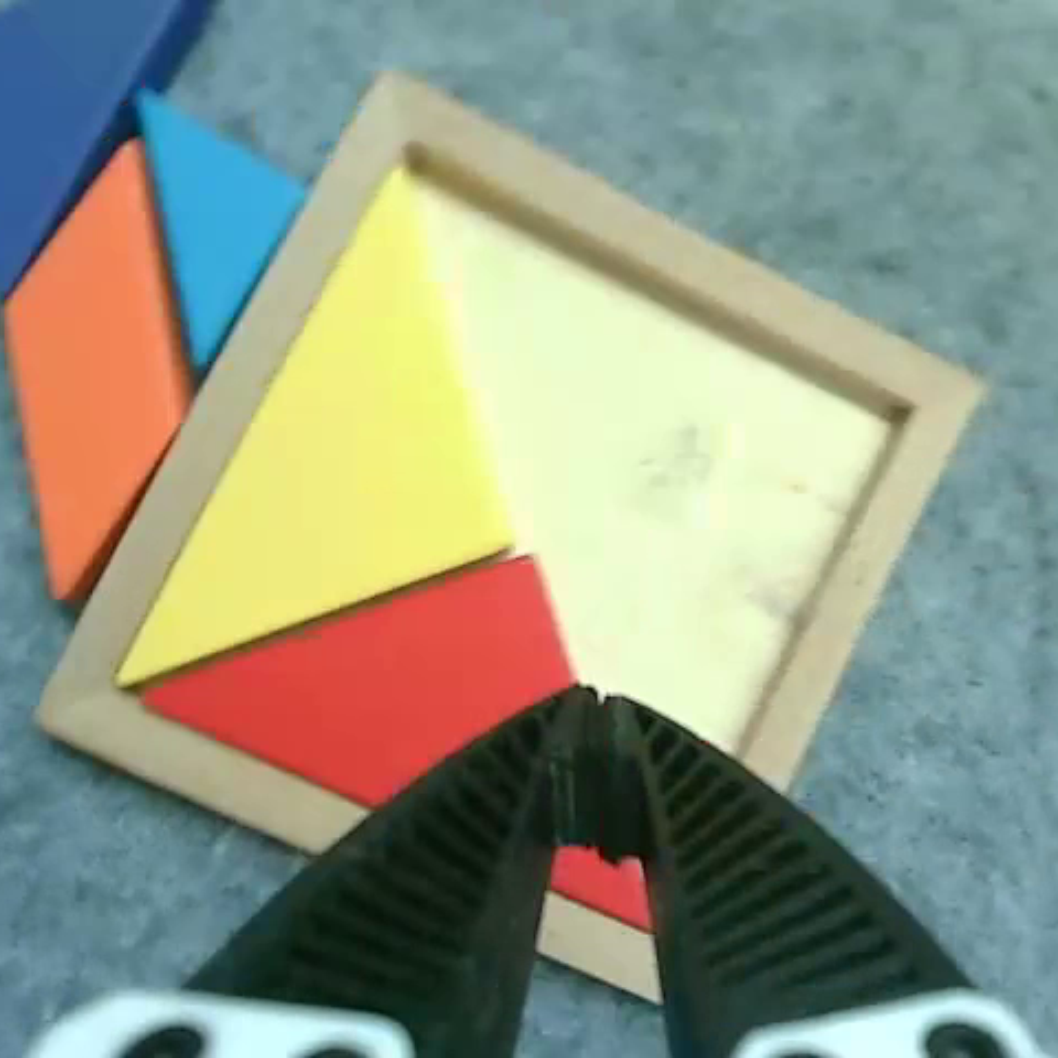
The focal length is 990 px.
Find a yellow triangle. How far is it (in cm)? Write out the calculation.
Pixel: (358, 490)
Endpoints: (252, 422), (490, 552)
Size in pixels = sqrt((490 - 252)^2 + (552 - 422)^2) = 271 px
Physical size ≈ 4.5 cm
Depth = focal length * physical size / size in pixels = 990 * 4.5 / 271 = 16.4 cm
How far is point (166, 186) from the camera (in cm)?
16.9
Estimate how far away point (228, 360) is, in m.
0.168
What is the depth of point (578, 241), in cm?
17.6
